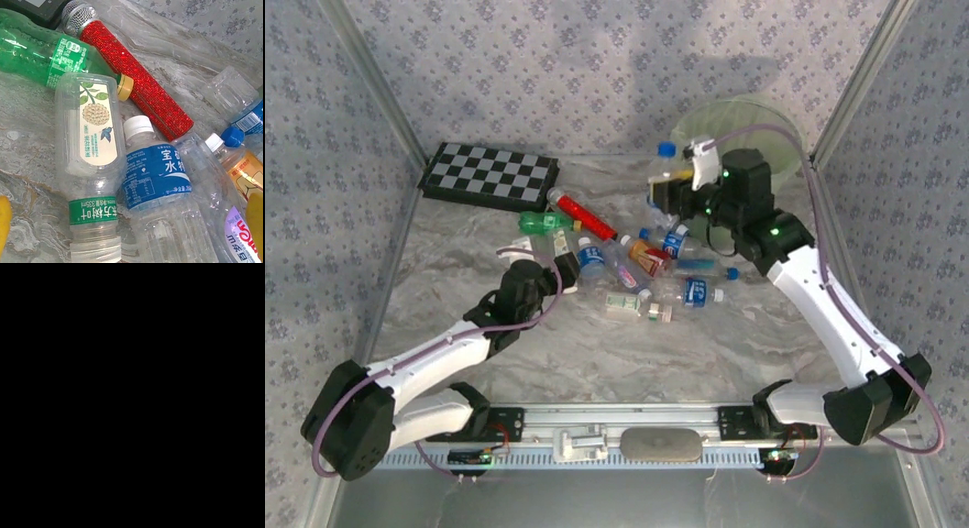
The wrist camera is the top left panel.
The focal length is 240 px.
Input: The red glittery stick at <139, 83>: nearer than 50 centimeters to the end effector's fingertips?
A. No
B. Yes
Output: B
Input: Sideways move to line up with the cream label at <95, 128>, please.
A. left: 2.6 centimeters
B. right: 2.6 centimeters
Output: A
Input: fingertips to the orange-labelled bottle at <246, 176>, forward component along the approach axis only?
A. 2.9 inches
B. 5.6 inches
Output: B
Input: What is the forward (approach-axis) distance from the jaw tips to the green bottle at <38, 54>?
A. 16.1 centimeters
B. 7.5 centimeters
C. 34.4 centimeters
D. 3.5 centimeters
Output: A
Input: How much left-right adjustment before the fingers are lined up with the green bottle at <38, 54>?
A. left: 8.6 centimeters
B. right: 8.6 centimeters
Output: A
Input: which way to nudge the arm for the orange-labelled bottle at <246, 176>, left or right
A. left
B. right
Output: B
